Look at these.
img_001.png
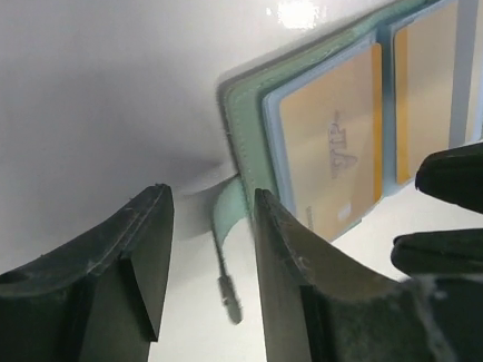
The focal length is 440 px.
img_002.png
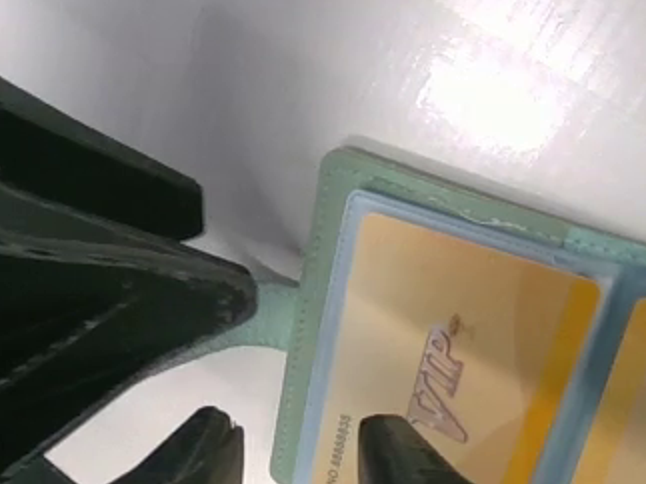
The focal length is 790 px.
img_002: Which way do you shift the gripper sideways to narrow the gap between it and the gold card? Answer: right
